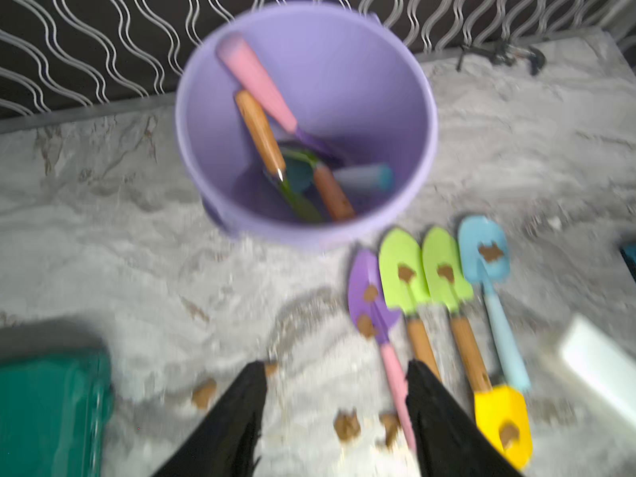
Turn the image a quarter turn anticlockwise: which of the purple-bladed hand trowel or the soil crumb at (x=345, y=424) is then nearer the left-hand edge?
=> the purple-bladed hand trowel
Pushing a blind up over this picture from the bottom, which disappears first: the soil crumb or the purple-bladed hand trowel?
=> the soil crumb
